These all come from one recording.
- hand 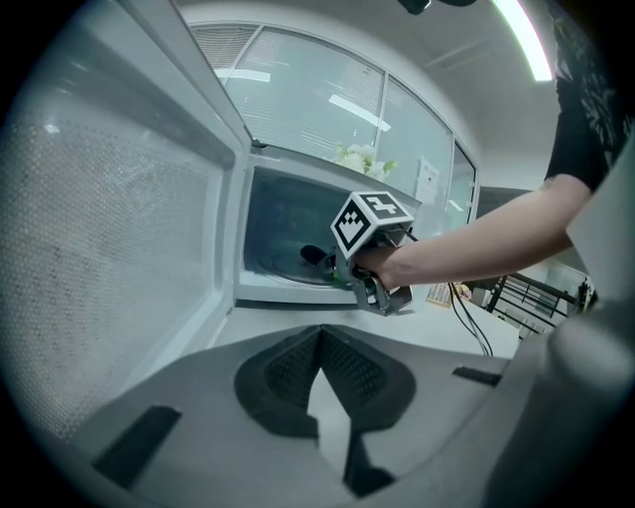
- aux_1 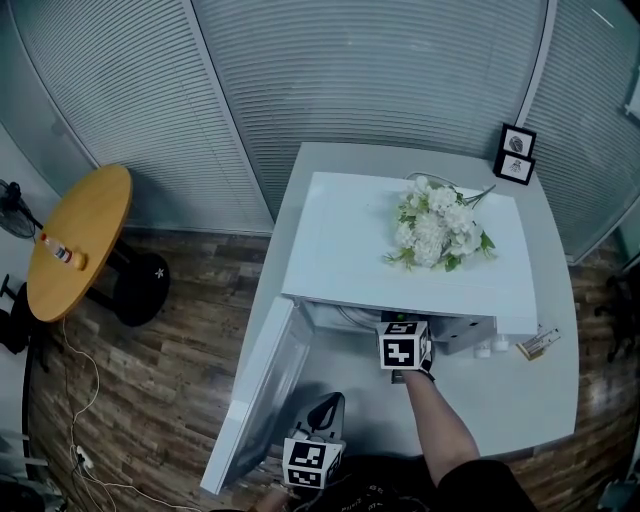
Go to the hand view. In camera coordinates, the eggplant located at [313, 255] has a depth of 370 mm.
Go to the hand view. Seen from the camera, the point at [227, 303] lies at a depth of 185 mm.
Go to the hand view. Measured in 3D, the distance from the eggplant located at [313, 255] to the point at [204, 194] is 279 mm.
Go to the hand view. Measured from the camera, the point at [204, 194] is 112 mm away.
